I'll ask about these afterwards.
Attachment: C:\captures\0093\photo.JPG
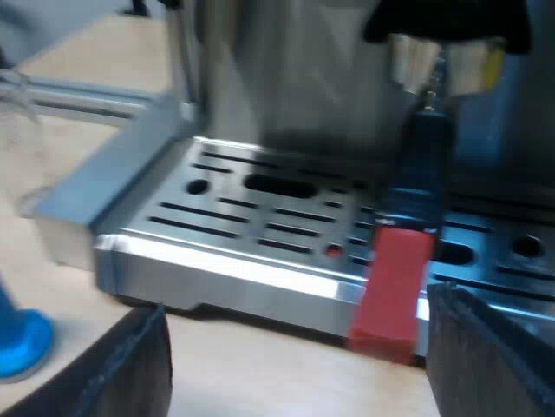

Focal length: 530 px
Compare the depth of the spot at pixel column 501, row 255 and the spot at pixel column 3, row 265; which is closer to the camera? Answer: the spot at pixel column 501, row 255
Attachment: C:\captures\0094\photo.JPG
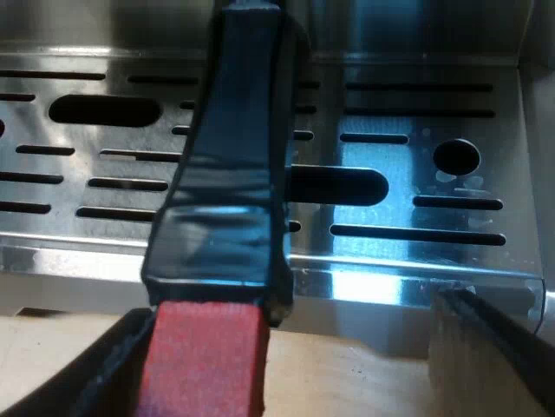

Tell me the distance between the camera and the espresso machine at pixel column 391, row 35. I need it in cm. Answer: 25.2 cm
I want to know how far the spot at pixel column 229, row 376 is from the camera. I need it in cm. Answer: 8.9 cm
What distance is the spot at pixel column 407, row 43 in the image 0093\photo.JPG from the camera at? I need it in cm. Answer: 26.1 cm
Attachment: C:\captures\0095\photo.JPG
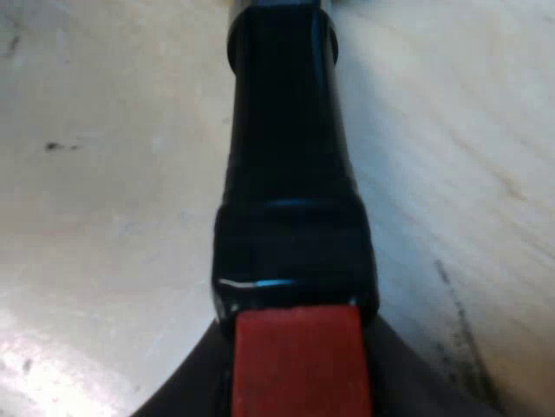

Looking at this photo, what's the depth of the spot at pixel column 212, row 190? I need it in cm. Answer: 15.2 cm
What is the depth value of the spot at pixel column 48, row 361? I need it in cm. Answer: 13.8 cm
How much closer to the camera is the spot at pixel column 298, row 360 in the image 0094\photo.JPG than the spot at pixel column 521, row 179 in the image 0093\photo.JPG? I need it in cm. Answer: 11.5 cm
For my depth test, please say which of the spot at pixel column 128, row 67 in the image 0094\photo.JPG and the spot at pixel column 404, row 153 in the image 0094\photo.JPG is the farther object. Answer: the spot at pixel column 128, row 67 in the image 0094\photo.JPG
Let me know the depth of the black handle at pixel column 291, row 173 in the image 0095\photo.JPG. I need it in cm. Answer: 9.5 cm
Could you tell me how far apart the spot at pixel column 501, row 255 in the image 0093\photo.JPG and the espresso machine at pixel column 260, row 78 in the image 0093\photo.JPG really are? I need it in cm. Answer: 20.0 cm
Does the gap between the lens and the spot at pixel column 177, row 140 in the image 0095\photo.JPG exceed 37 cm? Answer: no
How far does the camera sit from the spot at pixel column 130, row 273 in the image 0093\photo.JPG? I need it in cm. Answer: 34.6 cm
